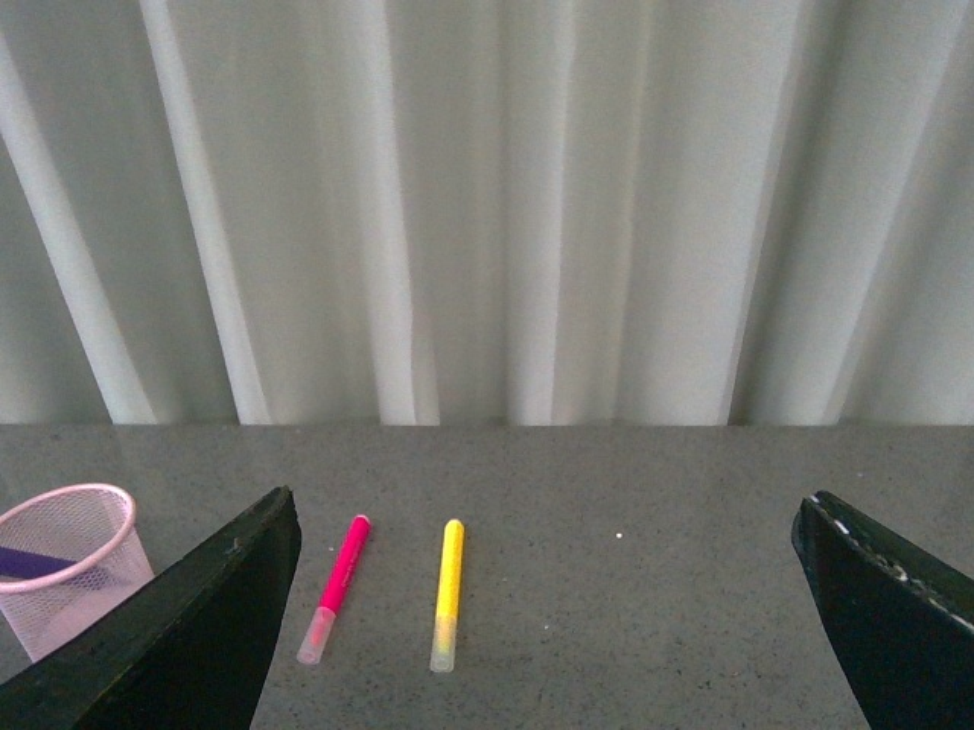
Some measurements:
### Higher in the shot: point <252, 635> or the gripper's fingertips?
the gripper's fingertips

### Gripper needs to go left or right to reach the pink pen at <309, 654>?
left

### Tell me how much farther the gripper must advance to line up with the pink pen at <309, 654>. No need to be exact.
18 cm

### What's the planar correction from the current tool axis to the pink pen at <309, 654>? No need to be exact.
left by 13 cm; down by 30 cm

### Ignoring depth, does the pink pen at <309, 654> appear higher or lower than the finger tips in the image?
lower

